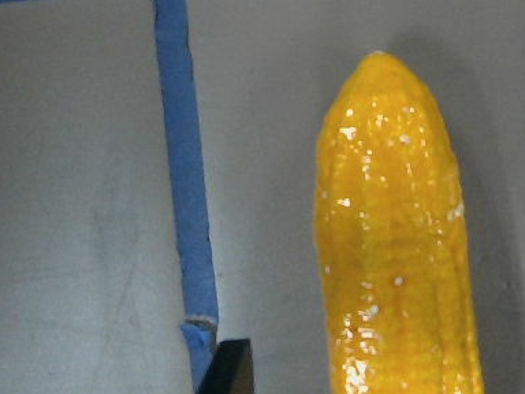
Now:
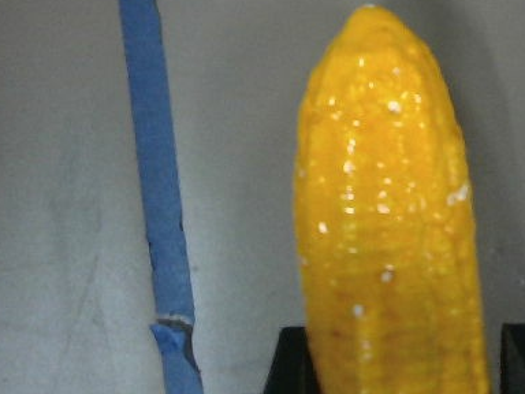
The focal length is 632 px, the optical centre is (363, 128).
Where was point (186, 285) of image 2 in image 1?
[212, 290]
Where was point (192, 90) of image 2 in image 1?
[218, 121]
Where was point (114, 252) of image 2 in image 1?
[149, 261]
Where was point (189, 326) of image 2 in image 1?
[214, 325]
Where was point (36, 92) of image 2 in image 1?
[82, 122]
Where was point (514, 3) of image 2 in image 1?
[496, 47]
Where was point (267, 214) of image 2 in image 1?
[283, 228]
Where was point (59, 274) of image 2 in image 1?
[100, 280]
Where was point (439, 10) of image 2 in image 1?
[432, 53]
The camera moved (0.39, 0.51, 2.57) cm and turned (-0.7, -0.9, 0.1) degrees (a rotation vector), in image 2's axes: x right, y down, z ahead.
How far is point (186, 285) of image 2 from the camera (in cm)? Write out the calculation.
In image 1: (212, 290)
Lens distortion: small
With the camera's turn undone = (212, 290) rotated by (0.7, 0.9, -0.1) degrees = (223, 281)
Disparity in x = 223 - 186 = 37 px
Pixels from centre = 223 - 363 = -140 px
Depth = (focal length × move right - pixels from centre × move ahead) / disparity = (632 × 0.39 - (-140) × 2.57) / 37 = (246.48 - (-359.8)) / 37 = 606.28 / 37 = 16.4 cm
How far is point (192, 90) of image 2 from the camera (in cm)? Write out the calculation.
In image 1: (218, 121)
Lens distortion: small
With the camera's turn undone = (218, 121) rotated by (0.7, 0.9, -0.1) degrees = (228, 114)
Disparity in x = 228 - 192 = 36 px
Pixels from centre = 228 - 363 = -135 px
Depth = (focal length × move right - pixels from centre × move ahead) / disparity = (632 × 0.39 - (-135) × 2.57) / 36 = (246.48 - (-346.95)) / 36 = 593.43 / 36 = 16.5 cm
